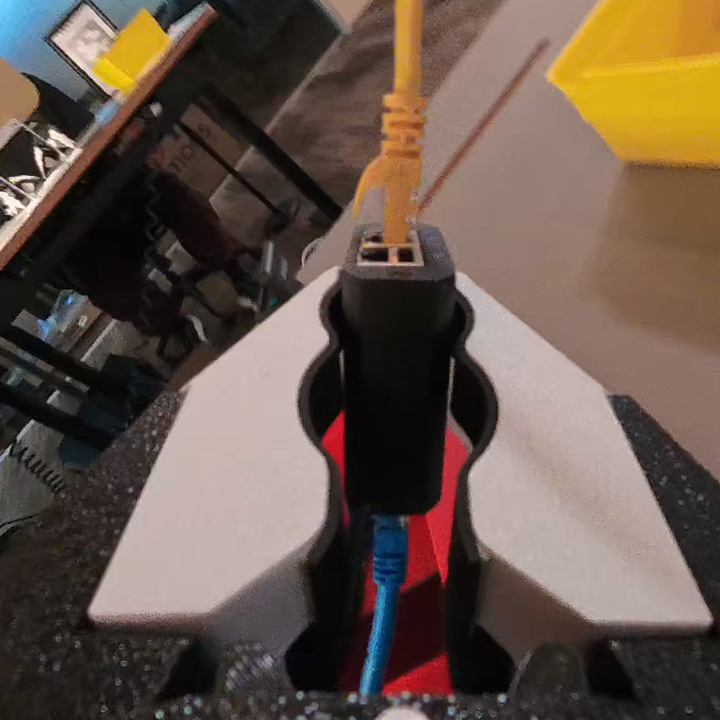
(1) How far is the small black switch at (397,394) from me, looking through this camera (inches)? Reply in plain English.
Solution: Seen from the camera, the small black switch at (397,394) lies at a depth of 4.5 in.
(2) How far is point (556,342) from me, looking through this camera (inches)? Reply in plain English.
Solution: Seen from the camera, point (556,342) lies at a depth of 17.0 in.
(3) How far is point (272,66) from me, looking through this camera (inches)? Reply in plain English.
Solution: Seen from the camera, point (272,66) lies at a depth of 159.1 in.
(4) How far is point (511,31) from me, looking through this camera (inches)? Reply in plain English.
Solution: Seen from the camera, point (511,31) lies at a depth of 30.3 in.
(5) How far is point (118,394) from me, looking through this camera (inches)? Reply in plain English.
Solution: Seen from the camera, point (118,394) lies at a depth of 85.5 in.
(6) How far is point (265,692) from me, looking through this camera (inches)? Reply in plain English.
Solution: Seen from the camera, point (265,692) lies at a depth of 2.3 in.
